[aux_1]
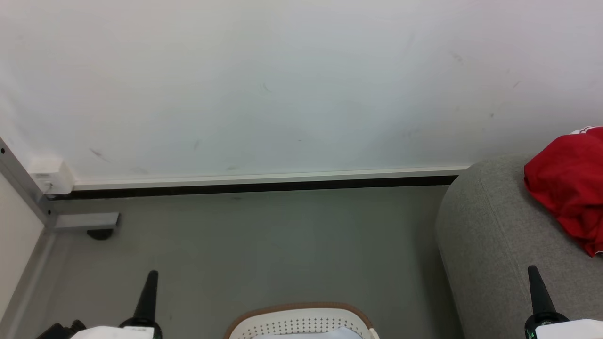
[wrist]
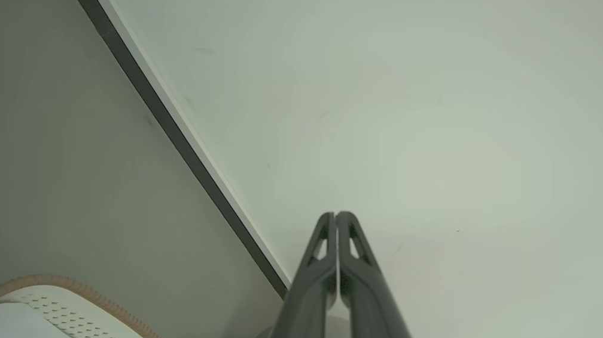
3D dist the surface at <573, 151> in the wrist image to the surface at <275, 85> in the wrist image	66.1 centimetres
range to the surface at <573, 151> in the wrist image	57.6 centimetres
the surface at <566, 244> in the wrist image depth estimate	67.3 centimetres
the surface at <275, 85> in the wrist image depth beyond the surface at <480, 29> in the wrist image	12.1 centimetres
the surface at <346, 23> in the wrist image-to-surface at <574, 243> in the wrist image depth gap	10.1 centimetres
